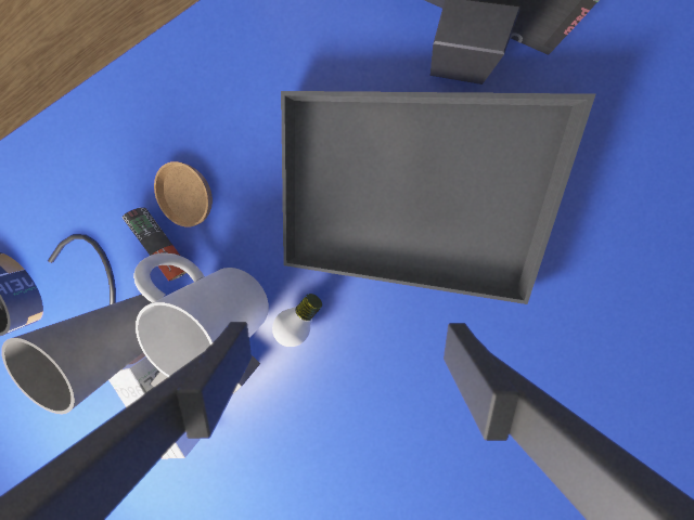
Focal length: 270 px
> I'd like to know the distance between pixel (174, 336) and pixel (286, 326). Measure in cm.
About 10 cm
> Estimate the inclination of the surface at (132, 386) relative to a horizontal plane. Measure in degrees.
About 1°
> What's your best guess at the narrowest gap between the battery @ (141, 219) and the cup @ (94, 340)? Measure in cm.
About 4 cm
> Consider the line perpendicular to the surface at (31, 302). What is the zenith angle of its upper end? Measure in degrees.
About 89°
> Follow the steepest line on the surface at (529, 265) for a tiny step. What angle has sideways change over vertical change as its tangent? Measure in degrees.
About 3°
